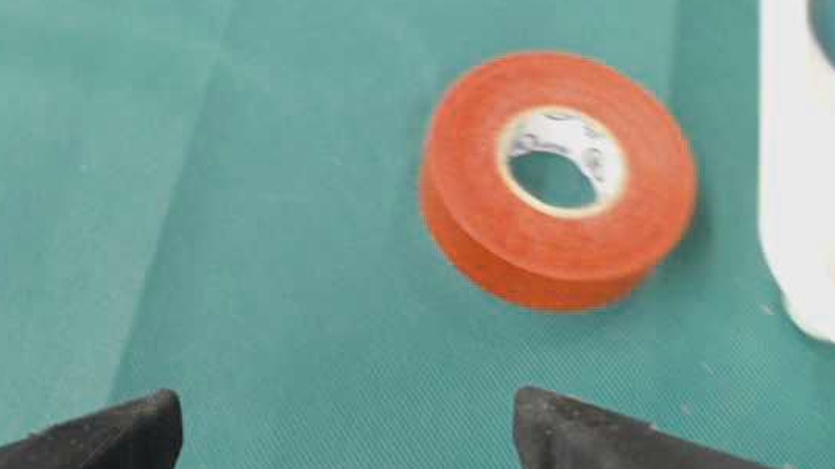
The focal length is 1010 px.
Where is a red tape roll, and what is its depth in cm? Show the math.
Pixel: (546, 256)
Endpoints: (425, 145), (689, 220)
Apparent size = √((689 - 425)² + (220 - 145)²) = 274 px
Real size ≈ 7.4 cm
Depth = focal length × real size / apparent size = 1010 × 7.4 / 274 = 27.3 cm
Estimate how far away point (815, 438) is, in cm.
27.2
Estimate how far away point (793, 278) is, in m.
0.241
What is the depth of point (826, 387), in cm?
27.8
